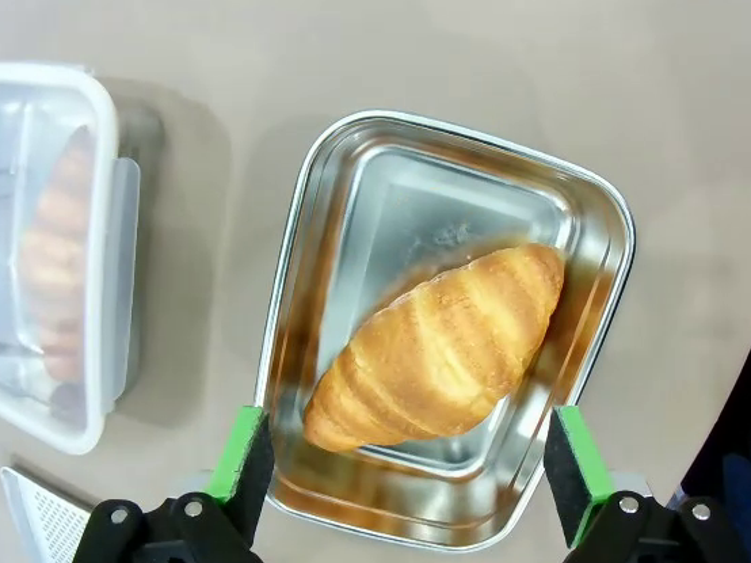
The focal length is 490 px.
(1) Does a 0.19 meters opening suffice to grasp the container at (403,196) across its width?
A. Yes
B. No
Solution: A.
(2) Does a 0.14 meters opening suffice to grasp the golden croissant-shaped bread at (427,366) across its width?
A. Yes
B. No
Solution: A.
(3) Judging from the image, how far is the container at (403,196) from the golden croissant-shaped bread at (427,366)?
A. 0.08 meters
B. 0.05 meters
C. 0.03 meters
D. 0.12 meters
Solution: A.
